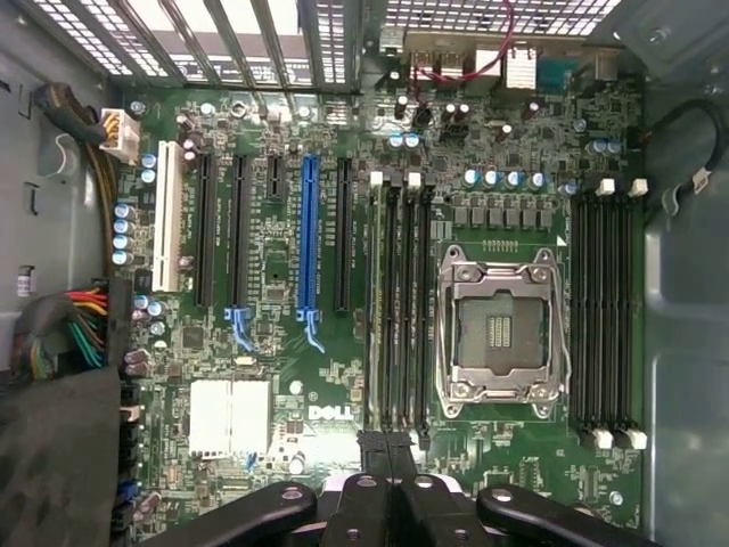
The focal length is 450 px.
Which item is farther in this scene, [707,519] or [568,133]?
[568,133]

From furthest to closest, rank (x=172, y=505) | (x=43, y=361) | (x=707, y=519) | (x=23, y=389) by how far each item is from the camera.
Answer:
(x=172, y=505) > (x=707, y=519) > (x=43, y=361) > (x=23, y=389)

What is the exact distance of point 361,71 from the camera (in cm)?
26.1

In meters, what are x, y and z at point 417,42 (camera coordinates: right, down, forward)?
(0.030, -0.131, 0.248)

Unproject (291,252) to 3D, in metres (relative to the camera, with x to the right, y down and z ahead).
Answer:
(-0.043, -0.016, 0.269)

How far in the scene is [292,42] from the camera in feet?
0.724

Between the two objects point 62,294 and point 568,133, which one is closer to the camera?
point 62,294

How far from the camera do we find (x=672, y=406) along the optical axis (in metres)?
0.253

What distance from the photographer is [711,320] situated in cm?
22.7

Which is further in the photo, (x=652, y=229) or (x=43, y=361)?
(x=652, y=229)

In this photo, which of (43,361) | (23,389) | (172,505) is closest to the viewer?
(23,389)

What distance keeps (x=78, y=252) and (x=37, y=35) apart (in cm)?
10.5

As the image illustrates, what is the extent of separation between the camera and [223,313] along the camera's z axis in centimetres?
26.6

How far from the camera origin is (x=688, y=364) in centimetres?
24.1

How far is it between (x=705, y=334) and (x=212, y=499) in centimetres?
28.7

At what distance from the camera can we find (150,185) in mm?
265

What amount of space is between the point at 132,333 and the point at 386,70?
0.218m

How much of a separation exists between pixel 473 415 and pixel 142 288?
209 millimetres

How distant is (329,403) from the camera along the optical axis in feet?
0.873

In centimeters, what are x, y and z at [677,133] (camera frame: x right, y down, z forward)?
(17.7, -8.2, 25.0)

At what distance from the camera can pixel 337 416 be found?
10.47 inches

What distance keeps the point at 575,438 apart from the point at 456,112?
0.692ft

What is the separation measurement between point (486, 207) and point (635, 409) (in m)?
0.153
